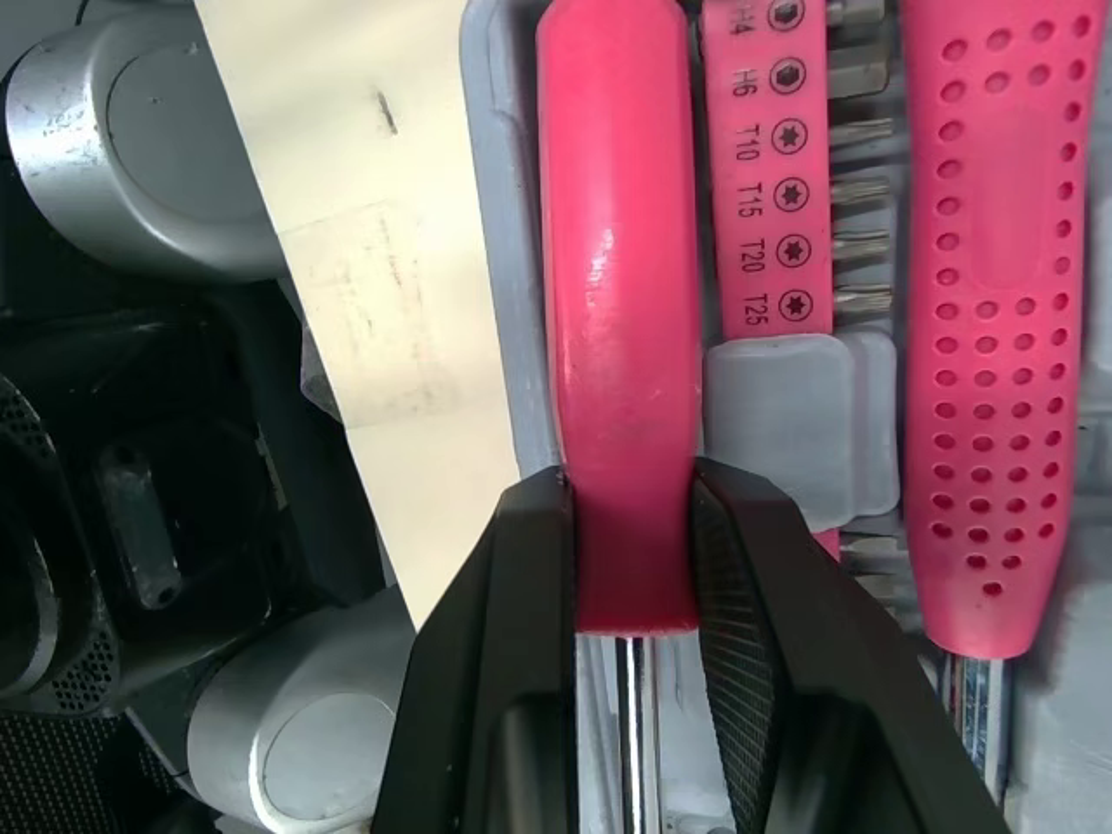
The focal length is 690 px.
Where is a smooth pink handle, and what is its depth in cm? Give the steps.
Pixel: (615, 96)
Opposite edges: (548, 319), (697, 313)
Span in pixels = √((697 − 548)² + (319 − 313)²) = 149 px
True span ≈ 1.9 cm
Distance = focal length × true span ÷ span in pixels = 690 × 1.9 ÷ 149 = 8.8 cm
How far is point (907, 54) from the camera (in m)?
0.09
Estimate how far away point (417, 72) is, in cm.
13.4
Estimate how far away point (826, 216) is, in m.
0.10
